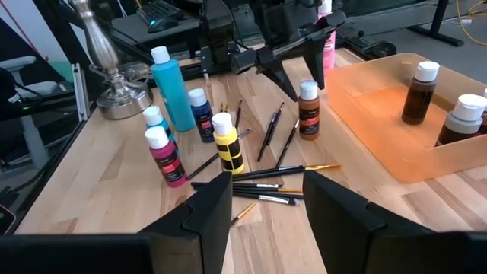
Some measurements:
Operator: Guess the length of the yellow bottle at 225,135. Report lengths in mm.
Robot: 99
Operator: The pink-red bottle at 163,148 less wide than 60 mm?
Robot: yes
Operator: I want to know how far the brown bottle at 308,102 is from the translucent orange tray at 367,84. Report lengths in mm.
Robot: 201
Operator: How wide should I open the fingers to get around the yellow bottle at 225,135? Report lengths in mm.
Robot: 32
